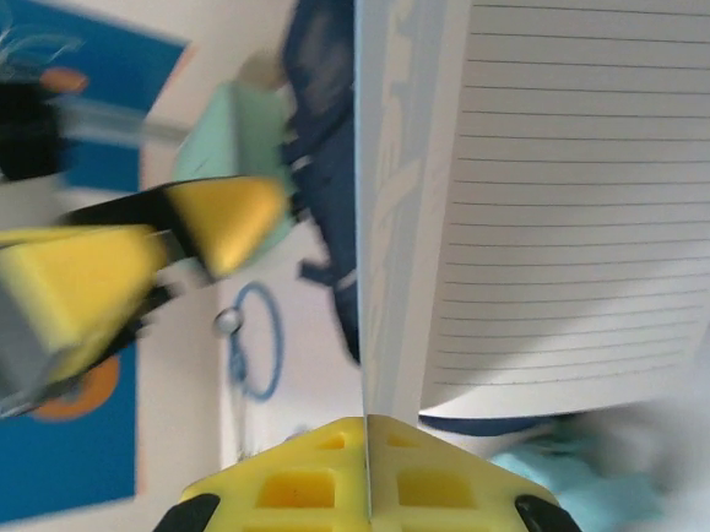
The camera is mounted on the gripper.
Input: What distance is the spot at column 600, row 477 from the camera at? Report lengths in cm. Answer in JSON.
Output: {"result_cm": 29.7}
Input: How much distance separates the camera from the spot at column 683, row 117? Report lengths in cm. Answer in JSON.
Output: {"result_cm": 17.0}
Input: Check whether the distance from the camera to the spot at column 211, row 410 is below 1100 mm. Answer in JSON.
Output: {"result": true}
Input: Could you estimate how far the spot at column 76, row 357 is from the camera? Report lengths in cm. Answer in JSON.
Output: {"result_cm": 15.1}
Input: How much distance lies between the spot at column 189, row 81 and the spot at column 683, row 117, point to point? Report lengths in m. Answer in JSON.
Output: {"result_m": 0.737}
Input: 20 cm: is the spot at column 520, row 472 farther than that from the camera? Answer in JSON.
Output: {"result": true}
